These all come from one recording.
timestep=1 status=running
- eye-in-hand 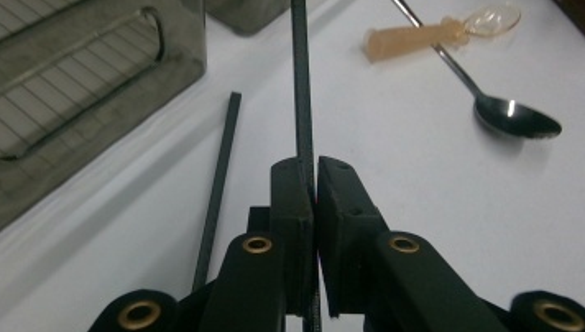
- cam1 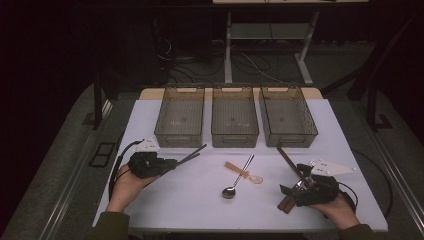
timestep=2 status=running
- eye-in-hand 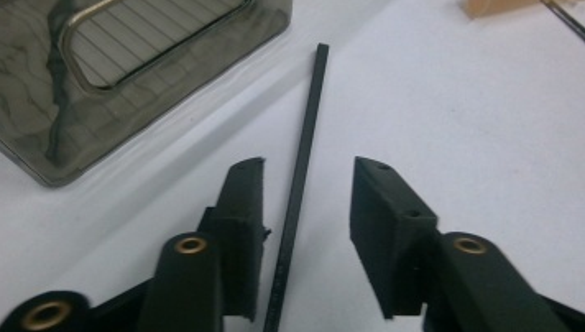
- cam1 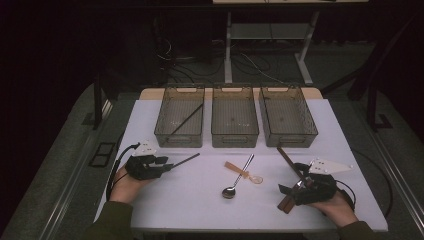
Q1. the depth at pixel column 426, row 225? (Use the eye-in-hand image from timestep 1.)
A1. 18.6 centimetres

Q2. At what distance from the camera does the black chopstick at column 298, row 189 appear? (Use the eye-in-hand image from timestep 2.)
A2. 15.1 centimetres

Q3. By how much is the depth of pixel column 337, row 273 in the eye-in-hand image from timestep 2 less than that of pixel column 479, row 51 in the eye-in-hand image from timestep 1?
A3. 13.2 centimetres

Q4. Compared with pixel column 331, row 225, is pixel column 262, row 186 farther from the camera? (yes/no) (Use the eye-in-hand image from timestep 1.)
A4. Yes

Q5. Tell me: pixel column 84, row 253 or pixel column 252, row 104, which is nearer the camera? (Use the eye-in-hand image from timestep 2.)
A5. Pixel column 84, row 253

